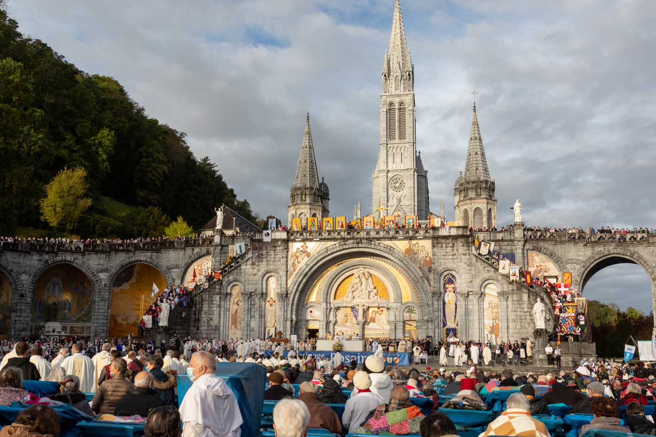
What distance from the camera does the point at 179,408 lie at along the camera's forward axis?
551cm

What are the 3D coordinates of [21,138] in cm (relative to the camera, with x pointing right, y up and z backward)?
(-2178, 568, -4400)

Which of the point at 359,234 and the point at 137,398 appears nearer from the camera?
the point at 137,398

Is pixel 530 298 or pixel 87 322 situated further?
pixel 87 322

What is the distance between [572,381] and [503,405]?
347 inches

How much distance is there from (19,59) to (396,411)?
5286cm

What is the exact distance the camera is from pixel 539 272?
125 feet

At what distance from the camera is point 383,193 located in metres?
75.0

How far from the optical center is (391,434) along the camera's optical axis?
618cm

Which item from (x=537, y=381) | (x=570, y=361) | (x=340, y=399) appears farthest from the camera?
(x=570, y=361)

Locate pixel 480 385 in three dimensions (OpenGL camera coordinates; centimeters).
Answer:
(310, -340, -1244)

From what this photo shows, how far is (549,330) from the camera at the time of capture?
3126 centimetres

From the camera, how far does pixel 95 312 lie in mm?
39646

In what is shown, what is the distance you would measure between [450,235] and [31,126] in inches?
1237

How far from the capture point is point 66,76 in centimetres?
5432

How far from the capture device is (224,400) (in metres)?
5.61

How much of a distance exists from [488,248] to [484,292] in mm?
3128

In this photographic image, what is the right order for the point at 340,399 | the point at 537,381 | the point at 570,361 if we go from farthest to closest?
the point at 570,361
the point at 537,381
the point at 340,399

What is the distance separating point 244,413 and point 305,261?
30921mm

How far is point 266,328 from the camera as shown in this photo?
121 feet

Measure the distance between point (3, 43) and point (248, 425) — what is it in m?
49.9

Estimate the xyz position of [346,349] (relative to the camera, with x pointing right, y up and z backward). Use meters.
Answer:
(0.94, -6.71, -31.33)

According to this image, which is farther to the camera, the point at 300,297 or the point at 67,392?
the point at 300,297
